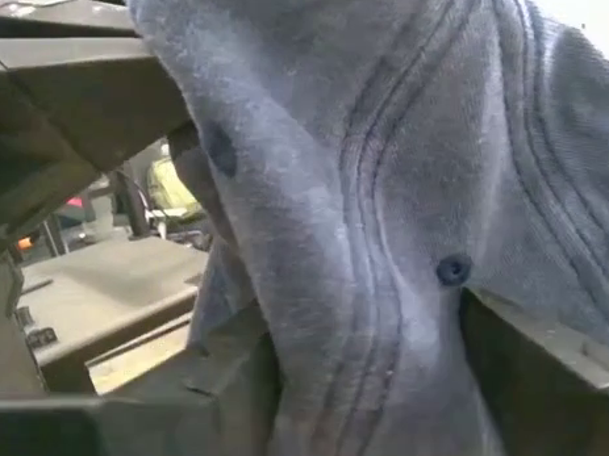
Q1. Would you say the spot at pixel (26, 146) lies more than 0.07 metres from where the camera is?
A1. yes

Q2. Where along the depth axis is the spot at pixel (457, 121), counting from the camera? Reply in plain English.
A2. The spot at pixel (457, 121) lies at roughly 0.090 metres from the camera.

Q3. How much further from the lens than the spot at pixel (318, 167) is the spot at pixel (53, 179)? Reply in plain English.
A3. The additional distance from the camera to the spot at pixel (53, 179), beyond the spot at pixel (318, 167), is 0.039 metres.

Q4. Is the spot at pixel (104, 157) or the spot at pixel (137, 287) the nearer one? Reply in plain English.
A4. Measured from the camera, the closer of the spot at pixel (104, 157) and the spot at pixel (137, 287) is the spot at pixel (104, 157).

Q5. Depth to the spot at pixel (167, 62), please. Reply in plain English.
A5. From where the picture was taken, the spot at pixel (167, 62) is about 0.083 metres away.

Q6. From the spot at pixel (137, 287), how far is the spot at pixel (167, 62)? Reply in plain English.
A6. The segment joining the spot at pixel (137, 287) and the spot at pixel (167, 62) has a length of 0.953 metres.

